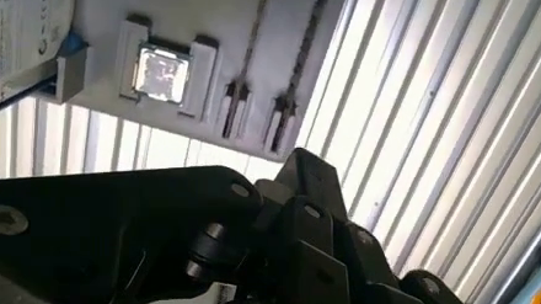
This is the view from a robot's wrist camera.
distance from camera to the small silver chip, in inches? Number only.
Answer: 13.0
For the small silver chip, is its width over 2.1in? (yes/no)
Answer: No
